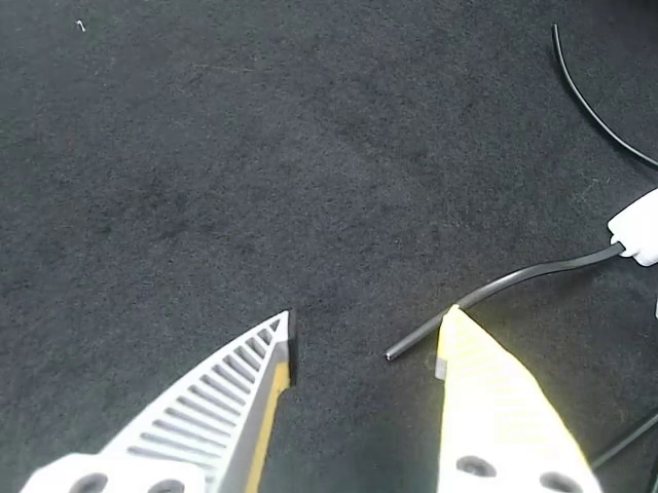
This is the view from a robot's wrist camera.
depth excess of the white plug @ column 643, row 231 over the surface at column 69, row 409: 3.7cm
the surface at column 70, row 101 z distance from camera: 24.4cm
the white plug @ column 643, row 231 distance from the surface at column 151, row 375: 22.6cm
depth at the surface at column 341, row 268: 21.3cm
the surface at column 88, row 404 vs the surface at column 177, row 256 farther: The surface at column 177, row 256
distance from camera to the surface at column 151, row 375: 18.7cm
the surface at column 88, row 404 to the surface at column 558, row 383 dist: 19.0cm
